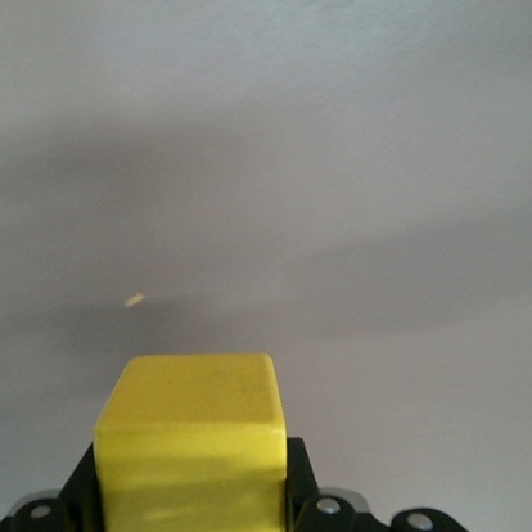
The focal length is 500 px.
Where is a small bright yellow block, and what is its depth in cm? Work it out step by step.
Pixel: (192, 437)
Endpoints: (97, 469), (285, 469)
Size in the image = 285 - 97 = 188 px
True size ~ 4.8 cm
Depth = focal length * true size / size in the image = 500 * 4.8 / 188 = 12.8 cm
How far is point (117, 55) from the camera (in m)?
0.220
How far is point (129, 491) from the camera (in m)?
0.127
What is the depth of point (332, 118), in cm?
23.3
